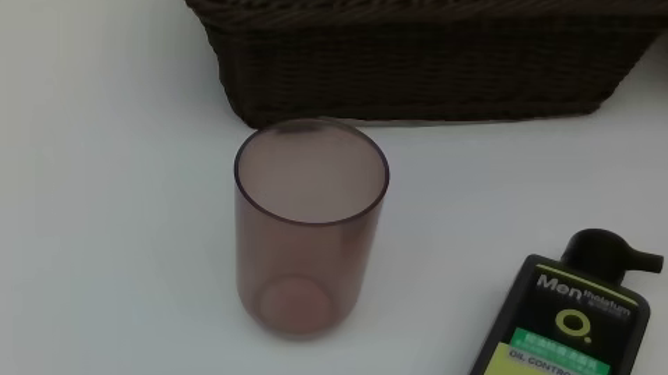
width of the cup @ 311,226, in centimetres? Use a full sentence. The estimated width of the cup @ 311,226 is 6.4 centimetres.
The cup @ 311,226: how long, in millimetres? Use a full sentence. The longest visible dimension of the cup @ 311,226 is 113 millimetres.
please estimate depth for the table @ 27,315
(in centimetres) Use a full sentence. Measured from the camera, the table @ 27,315 is 46.2 centimetres away.
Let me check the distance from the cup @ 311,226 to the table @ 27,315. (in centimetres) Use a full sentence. The estimated distance from the table @ 27,315 to the cup @ 311,226 is 17.9 centimetres.
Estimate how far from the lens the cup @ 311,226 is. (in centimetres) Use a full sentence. The z-distance from the camera to the cup @ 311,226 is 36.5 centimetres.
